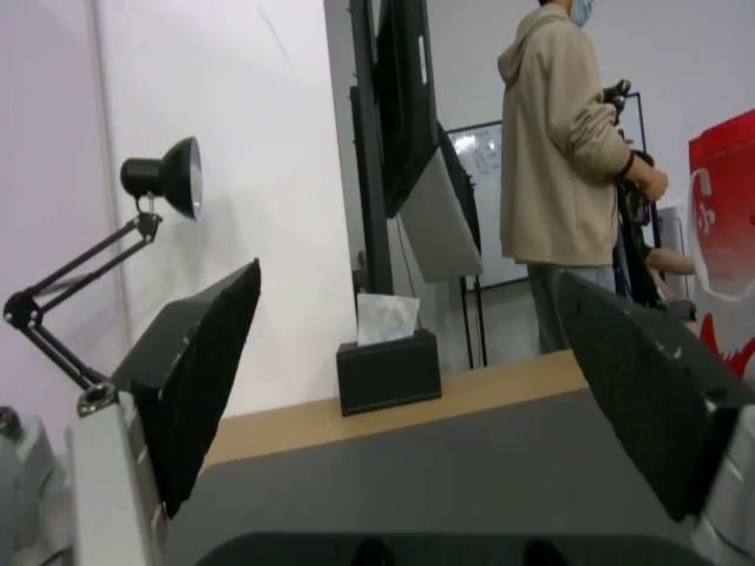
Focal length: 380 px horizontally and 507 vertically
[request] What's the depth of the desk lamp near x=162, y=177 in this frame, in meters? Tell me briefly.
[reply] The desk lamp near x=162, y=177 sits 0.72 meters from the camera.
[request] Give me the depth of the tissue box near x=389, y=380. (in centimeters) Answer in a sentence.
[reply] The range from the camera to the tissue box near x=389, y=380 is 74 centimeters.
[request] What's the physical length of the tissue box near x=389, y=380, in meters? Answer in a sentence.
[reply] Based on the photo, the length of the tissue box near x=389, y=380 is estimated at 0.20 meters.
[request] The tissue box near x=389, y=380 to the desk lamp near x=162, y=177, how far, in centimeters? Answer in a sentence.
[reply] The Euclidean distance from the tissue box near x=389, y=380 to the desk lamp near x=162, y=177 measures 52 centimeters.
